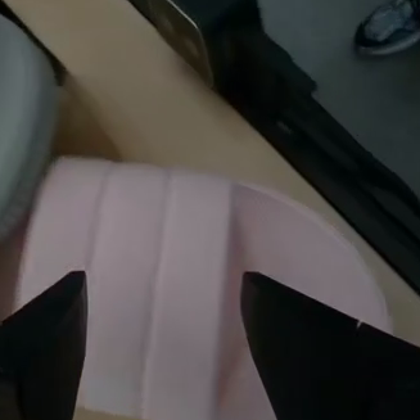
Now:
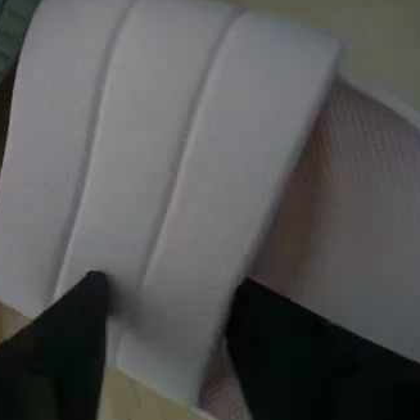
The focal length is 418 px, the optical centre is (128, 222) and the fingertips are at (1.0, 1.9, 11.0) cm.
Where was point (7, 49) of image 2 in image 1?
[15, 211]
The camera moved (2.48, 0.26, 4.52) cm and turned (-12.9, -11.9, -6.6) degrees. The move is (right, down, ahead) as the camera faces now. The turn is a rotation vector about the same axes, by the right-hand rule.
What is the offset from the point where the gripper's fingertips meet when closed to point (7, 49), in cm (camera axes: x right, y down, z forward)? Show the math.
In image 1: (15, 211)
Lens distortion: small
With the camera's turn undone = (15, 211) rotated by (12.9, 11.9, 6.6) degrees = (110, 108)
Shift in x = 110 - 7 = 103 px
Pixels from centre = 110 - 128 = -18 px
Depth = (focal length · move right - pixels from centre · move ahead) / shift = (418 · 2.48 - (-18) · 4.52) / 103 = (1036.64 - (-81.36)) / 103 = 1118 / 103 = 10.9 cm
Right of the camera = (x - centre x) · depth / focal length = (7 - 128) · 10.9 / 418 = -3.2 cm
Down from the camera = (y - centre y) · depth / focal length = (49 - 222) · 10.9 / 418 = -4.5 cm
Offset = (right, down, depth) - fingertips = (-3.2, -4.5, 10.9) - (1.0, 1.9, 11.0) = (-4.2, -6.4, -0.1) cm
Is that point where the fingertips would close? no
